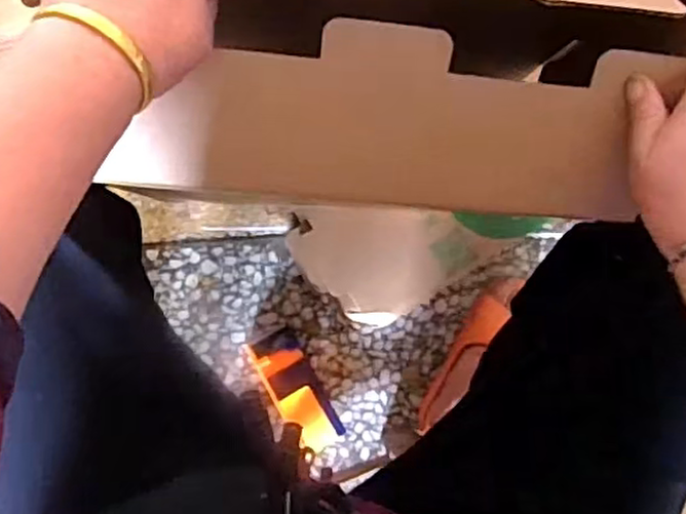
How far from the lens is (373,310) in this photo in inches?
34.63

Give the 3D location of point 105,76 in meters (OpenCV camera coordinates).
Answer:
(-0.107, -0.082, 0.321)

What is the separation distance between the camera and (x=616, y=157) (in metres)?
0.432

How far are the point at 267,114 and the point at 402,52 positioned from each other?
0.088 meters

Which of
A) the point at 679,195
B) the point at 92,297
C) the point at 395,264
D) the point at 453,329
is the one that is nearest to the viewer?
the point at 679,195

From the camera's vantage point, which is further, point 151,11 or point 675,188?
point 675,188

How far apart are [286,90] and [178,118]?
6.7cm

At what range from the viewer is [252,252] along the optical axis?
92.4 centimetres

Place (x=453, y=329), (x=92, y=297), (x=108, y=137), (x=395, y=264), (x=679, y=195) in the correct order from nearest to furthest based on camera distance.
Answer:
(x=108, y=137), (x=679, y=195), (x=92, y=297), (x=395, y=264), (x=453, y=329)

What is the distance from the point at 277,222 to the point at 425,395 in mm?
291

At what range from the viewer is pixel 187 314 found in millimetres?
905

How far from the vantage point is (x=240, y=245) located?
92.4 centimetres

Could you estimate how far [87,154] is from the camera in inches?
12.71

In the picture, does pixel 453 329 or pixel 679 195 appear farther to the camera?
pixel 453 329

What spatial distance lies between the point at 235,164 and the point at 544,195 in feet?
0.650

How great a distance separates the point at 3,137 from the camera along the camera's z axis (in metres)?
0.283

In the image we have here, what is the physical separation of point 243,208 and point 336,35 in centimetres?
54.6

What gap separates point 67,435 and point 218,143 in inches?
8.28

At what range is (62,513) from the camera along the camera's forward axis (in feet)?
1.486

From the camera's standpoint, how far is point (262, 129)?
1.422ft

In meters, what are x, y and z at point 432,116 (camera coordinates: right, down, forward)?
(0.055, -0.087, 0.436)

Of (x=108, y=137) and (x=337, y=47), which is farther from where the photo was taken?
(x=337, y=47)

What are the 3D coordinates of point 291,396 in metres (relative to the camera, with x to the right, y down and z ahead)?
(-0.062, 0.167, 0.868)
